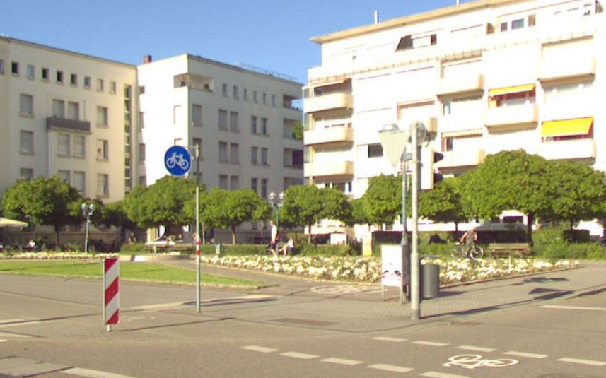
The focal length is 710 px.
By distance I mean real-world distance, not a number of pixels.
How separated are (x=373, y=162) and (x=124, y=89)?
28003 mm

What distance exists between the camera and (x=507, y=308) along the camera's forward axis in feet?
50.4

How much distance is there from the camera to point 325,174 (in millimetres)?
60464

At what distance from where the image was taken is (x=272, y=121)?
7843cm

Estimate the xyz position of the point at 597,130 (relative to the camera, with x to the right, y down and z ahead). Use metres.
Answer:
(19.86, -3.83, 49.05)

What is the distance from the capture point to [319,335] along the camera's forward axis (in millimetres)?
10816

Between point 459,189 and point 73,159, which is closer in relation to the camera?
point 459,189

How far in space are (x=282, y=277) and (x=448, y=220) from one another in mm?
23536

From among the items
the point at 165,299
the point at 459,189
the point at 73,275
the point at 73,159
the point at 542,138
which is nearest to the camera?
the point at 165,299

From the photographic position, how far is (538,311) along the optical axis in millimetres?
14693

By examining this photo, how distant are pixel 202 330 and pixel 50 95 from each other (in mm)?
58650

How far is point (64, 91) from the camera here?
216 ft

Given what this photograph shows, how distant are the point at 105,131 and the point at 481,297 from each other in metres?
57.7

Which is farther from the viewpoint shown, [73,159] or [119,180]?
[119,180]

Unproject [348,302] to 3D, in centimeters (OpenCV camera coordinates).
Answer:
(106, 261, 1669)

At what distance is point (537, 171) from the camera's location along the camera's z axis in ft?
112

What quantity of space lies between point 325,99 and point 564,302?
156 ft

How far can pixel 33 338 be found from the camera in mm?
10372

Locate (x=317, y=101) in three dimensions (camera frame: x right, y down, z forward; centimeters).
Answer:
(112, -732, 6167)

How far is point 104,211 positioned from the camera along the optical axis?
60.2 m

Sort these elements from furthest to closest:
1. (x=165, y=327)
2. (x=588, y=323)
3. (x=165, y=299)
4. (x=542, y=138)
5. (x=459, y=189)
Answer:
(x=542, y=138) > (x=459, y=189) > (x=165, y=299) > (x=588, y=323) > (x=165, y=327)

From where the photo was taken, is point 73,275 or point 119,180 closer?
point 73,275

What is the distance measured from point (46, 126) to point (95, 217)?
477 inches
